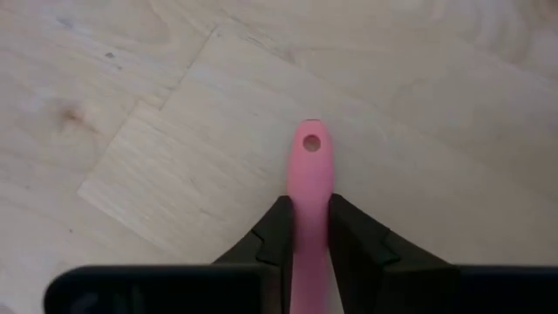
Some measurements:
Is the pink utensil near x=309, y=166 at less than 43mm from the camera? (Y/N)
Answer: N
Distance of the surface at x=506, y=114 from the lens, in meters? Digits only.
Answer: 0.116
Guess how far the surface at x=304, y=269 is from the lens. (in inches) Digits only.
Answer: 3.9
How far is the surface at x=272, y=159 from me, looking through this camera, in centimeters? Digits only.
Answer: 11.1
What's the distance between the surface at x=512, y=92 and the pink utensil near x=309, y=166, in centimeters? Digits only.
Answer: 9.4
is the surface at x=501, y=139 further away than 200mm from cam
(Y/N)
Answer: N
